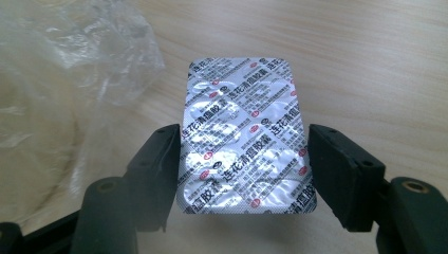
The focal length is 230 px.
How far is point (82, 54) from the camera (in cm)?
13.5
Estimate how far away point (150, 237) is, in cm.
12.5
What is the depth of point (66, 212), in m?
0.132
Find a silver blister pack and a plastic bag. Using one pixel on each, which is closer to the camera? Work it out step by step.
Silver blister pack: pixel (246, 176), depth ≈ 8.4 cm
Plastic bag: pixel (81, 61), depth ≈ 13.3 cm
Compare the depths: 8.4 < 13.3
Closer: silver blister pack
